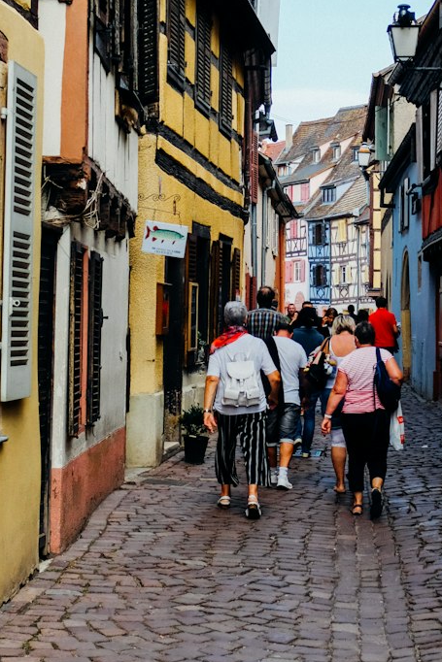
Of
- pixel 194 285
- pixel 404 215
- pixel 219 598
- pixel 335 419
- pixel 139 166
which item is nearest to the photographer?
pixel 219 598

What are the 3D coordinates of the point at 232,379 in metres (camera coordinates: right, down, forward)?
(0.09, 0.37, 11.88)

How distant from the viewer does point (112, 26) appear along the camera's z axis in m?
12.2

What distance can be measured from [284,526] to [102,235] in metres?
2.88

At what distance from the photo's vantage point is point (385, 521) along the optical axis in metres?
11.8

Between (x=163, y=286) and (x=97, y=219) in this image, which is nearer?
(x=97, y=219)

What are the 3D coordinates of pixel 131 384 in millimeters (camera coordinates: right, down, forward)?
(-888, 531, 15425)

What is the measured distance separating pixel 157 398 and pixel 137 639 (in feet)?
26.1

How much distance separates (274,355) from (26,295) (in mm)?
6020

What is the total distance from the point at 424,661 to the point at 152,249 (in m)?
7.07

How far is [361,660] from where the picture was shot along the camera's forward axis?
7.24 m

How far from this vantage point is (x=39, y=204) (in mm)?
9176

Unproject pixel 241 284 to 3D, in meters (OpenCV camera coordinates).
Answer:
(0.37, -0.84, 27.70)

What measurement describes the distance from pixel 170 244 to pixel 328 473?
3.41m

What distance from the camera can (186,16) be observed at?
1872 centimetres

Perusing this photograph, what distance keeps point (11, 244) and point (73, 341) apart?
8.38ft

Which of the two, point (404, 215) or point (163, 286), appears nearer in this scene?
point (163, 286)

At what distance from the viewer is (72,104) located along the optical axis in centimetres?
1047

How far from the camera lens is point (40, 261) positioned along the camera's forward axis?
9424mm

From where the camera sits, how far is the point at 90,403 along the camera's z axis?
11.7 meters

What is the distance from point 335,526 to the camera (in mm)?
11529

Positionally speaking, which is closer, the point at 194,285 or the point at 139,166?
the point at 139,166

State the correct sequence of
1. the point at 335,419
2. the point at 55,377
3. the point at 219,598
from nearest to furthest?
the point at 219,598 → the point at 55,377 → the point at 335,419
